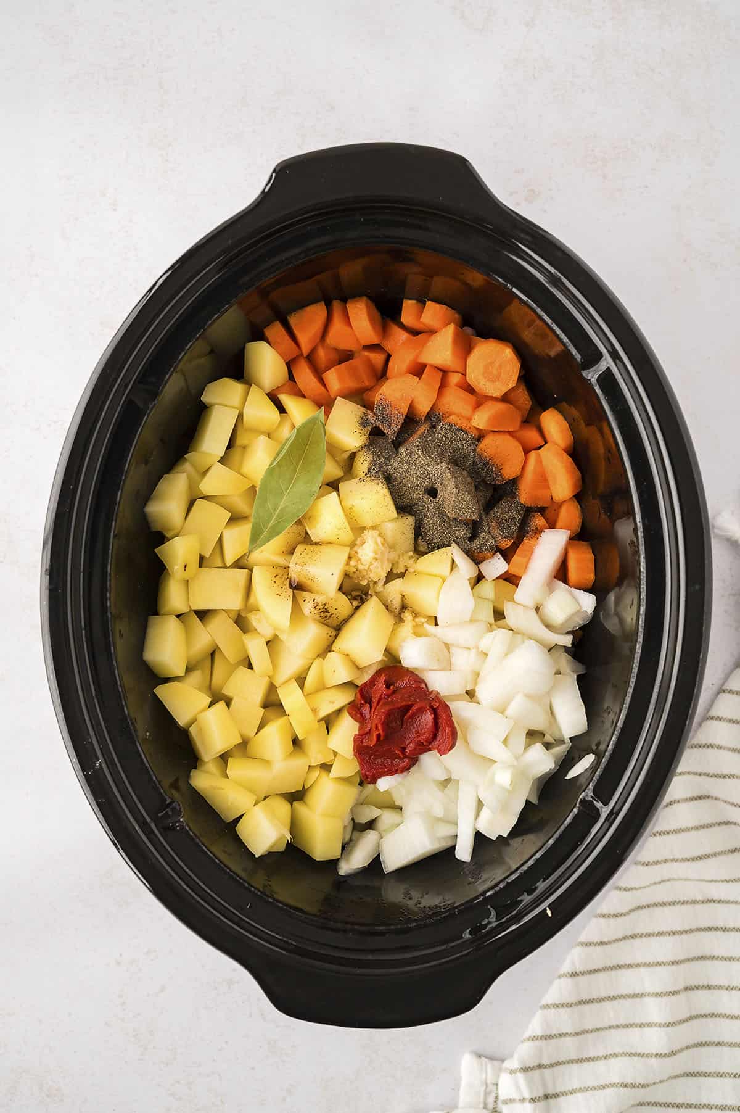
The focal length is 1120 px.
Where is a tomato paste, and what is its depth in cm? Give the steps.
Position in the image: (398, 722)
Edge pixels: (370, 783), (420, 677)
Size in pixels = sqrt((420 - 370)^2 + (783 - 677)^2) = 117 px
Real size ≈ 5.0 cm
Depth = focal length * real size / size in pixels = 1120 * 5.0 / 117 = 47.9 cm
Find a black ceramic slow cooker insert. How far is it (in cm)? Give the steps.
Position in the image: (623, 651)
Edge pixels: (370, 1025), (376, 144)
Size in pixels = sqrt((376 - 370)^2 + (1025 - 144)^2) = 881 px
Real size ≈ 34.9 cm
Depth = focal length * real size / size in pixels = 1120 * 34.9 / 881 = 44.4 cm
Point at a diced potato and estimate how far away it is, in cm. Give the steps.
Position in the image: (365, 633)
Edge pixels: (352, 658), (382, 603)
Size in pixels = sqrt((382 - 352)^2 + (658 - 603)^2) = 63 px
Real size ≈ 2.7 cm
Depth = focal length * real size / size in pixels = 1120 * 2.7 / 63 = 48.0 cm
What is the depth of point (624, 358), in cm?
44.2
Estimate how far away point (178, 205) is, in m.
0.533
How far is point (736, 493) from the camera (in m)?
0.539
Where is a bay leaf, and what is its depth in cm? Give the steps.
Position in the image: (290, 481)
Edge pixels: (253, 550), (323, 411)
Size in pixels = sqrt((323 - 253)^2 + (550 - 411)^2) = 156 px
Real size ≈ 6.3 cm
Depth = focal length * real size / size in pixels = 1120 * 6.3 / 156 = 45.2 cm
